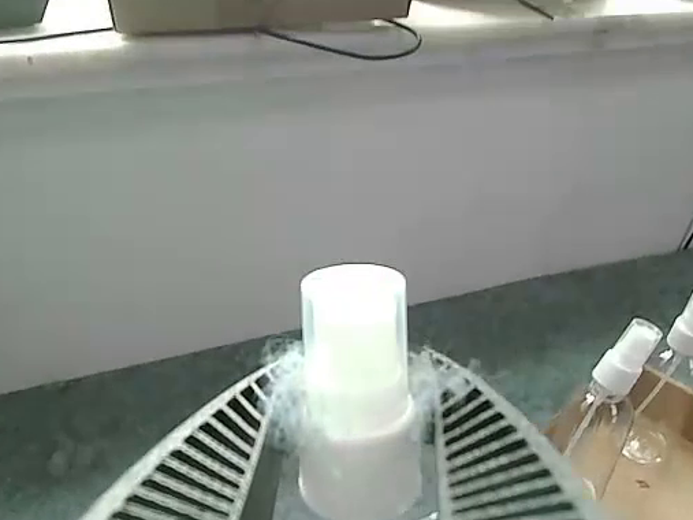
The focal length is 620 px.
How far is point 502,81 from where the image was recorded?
508 mm

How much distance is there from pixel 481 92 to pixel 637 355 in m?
0.25

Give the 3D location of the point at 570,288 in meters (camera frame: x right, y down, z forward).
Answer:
(0.235, 0.030, 0.654)

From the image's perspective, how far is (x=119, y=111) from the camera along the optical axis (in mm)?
417

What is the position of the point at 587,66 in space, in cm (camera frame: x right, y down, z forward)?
(20.1, -16.2, 52.9)

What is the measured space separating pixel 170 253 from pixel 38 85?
0.535 ft

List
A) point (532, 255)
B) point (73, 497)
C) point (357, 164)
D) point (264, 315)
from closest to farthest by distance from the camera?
point (73, 497), point (357, 164), point (264, 315), point (532, 255)

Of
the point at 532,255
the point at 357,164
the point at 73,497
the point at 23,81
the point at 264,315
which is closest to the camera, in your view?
the point at 23,81

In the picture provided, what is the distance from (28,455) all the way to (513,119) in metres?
0.47

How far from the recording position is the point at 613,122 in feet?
1.88

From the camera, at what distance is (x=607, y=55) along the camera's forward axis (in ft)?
1.74

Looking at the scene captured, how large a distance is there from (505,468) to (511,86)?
18.39 inches

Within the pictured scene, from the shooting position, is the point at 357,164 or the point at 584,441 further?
the point at 357,164

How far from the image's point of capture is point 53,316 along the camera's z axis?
475 millimetres

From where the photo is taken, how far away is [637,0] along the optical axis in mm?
523

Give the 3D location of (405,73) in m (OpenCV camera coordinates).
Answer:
(0.044, -0.141, 0.475)

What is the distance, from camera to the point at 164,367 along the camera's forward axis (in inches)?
21.13

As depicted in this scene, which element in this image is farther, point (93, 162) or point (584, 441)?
point (93, 162)

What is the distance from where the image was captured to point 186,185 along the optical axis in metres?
0.46

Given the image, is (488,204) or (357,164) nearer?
(357,164)

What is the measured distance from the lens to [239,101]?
444 millimetres

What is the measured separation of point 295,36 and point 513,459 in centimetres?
36.1

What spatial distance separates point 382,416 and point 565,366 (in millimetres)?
488
